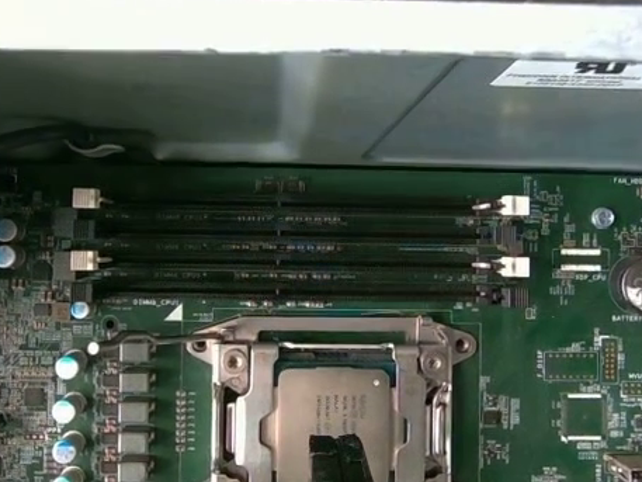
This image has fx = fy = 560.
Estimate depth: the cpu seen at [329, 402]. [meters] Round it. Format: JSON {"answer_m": 0.19}
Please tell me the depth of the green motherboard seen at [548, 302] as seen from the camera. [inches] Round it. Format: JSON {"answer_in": 8}
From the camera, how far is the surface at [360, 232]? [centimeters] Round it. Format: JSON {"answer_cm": 20}
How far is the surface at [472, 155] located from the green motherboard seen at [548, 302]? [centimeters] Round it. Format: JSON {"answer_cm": 6}
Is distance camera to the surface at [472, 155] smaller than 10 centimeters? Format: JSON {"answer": false}
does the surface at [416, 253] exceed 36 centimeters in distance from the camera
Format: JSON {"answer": false}
